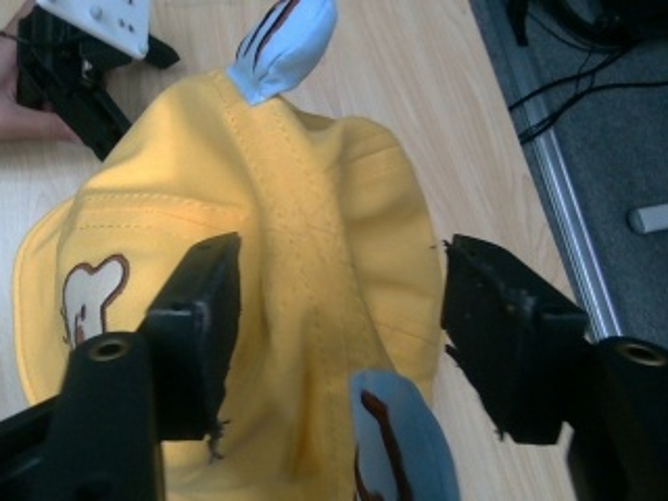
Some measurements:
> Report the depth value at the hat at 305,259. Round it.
About 14 centimeters
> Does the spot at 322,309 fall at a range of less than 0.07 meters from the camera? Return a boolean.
False
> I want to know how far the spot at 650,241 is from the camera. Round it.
About 134 centimeters
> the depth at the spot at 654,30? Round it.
About 148 centimeters
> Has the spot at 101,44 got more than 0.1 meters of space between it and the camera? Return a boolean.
True
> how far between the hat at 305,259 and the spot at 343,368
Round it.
About 4 centimeters
